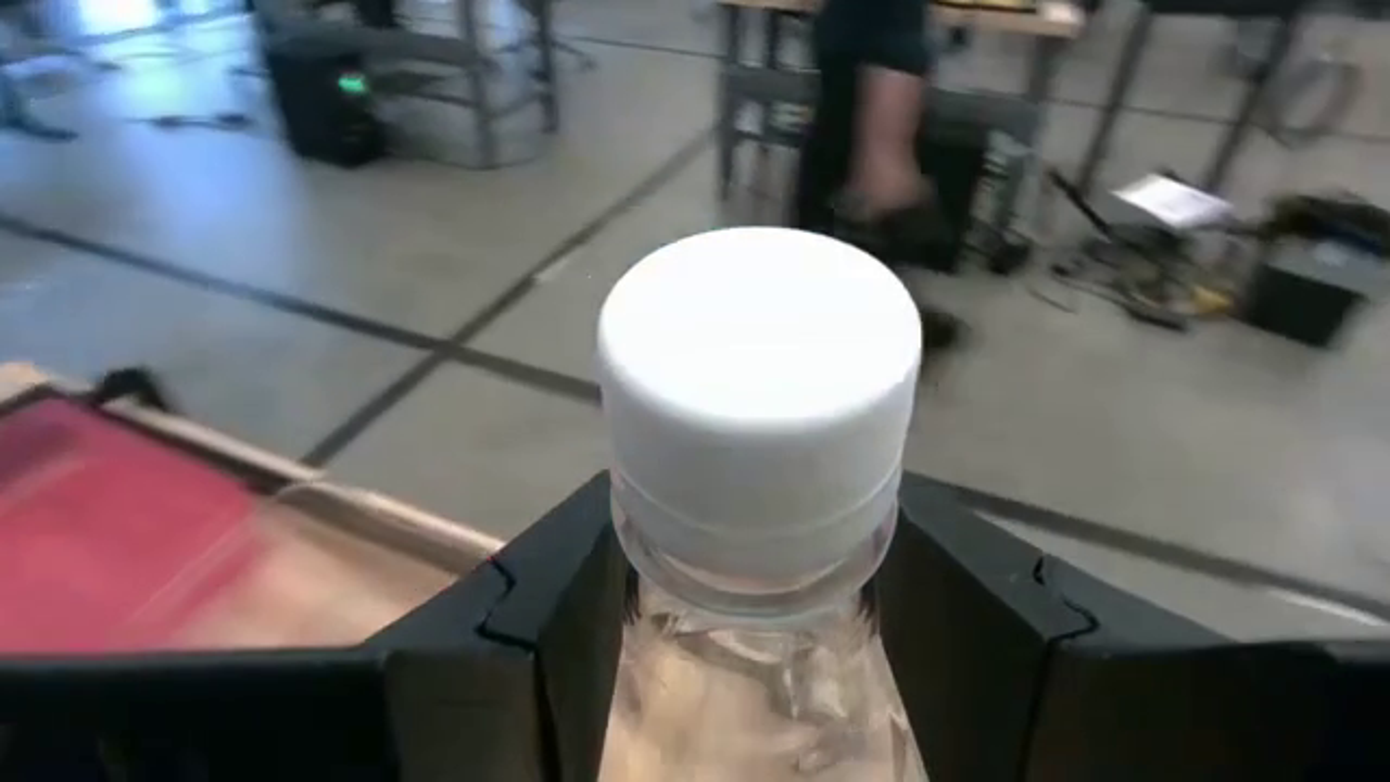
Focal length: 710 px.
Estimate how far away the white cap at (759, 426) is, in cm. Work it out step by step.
Physical size: about 3.6 cm
Opposite edges: (759, 229), (759, 578)
Size in pixels = 578 - 229 = 349 px
Distance from the camera = focal length * physical size / size in pixels = 710 * 3.6 / 349 = 7.3 cm
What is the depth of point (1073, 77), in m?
4.07
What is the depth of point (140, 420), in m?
0.67
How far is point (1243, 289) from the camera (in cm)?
253.2
